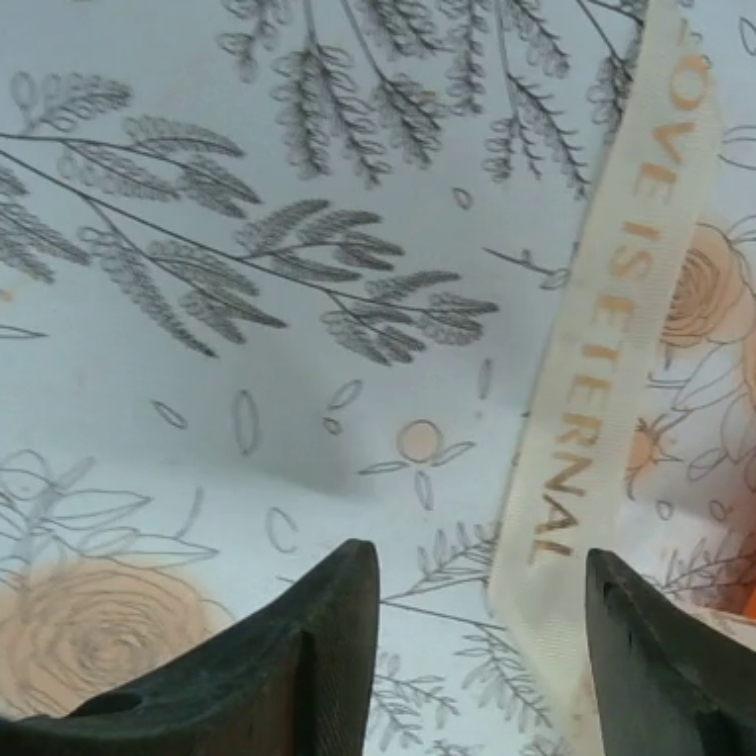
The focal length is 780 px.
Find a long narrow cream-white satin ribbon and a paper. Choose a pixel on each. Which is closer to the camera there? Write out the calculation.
Long narrow cream-white satin ribbon: pixel (650, 198), depth ≈ 15.5 cm
Paper: pixel (167, 173), depth ≈ 12.8 cm
Comparison: 12.8 < 15.5
Closer: paper
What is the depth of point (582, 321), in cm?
16.2
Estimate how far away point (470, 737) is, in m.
0.199
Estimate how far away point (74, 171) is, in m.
0.124
